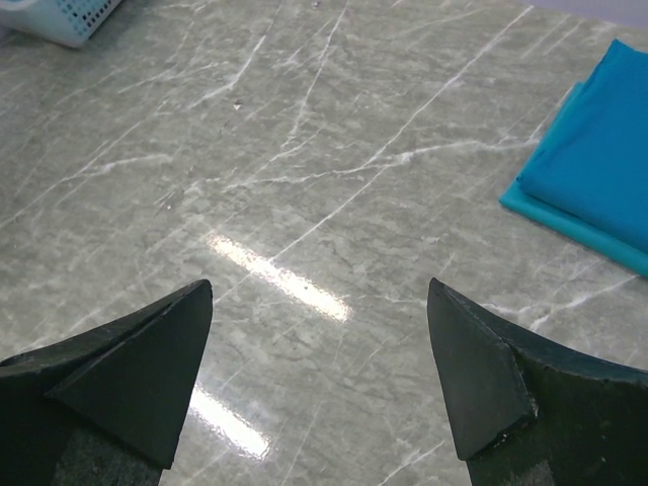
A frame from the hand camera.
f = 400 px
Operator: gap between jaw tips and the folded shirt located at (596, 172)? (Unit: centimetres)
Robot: 32.8 centimeters
